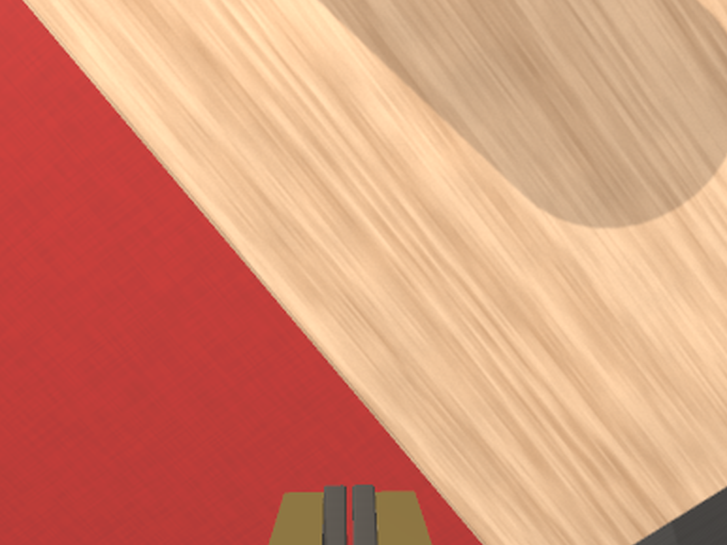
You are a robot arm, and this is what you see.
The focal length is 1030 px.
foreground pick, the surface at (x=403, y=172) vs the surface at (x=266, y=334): The surface at (x=403, y=172)
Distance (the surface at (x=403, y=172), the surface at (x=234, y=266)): 717mm
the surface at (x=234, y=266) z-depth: 1057mm
